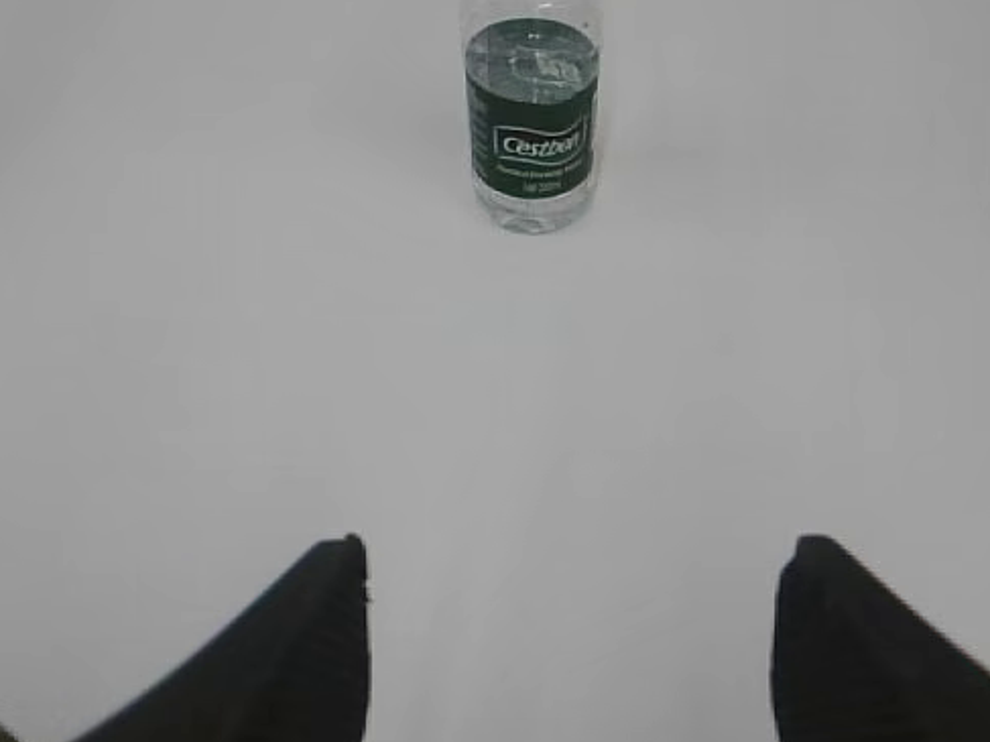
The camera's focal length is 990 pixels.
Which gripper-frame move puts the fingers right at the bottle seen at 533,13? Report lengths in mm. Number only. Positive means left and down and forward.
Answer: (+7, -35, +320)
